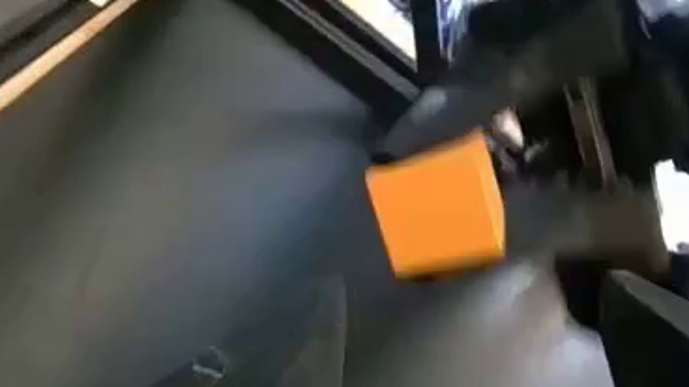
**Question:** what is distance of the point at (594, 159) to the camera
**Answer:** 7.8 inches

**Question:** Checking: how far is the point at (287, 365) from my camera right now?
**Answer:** 2.8 inches

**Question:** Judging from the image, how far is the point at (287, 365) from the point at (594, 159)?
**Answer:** 6.2 inches

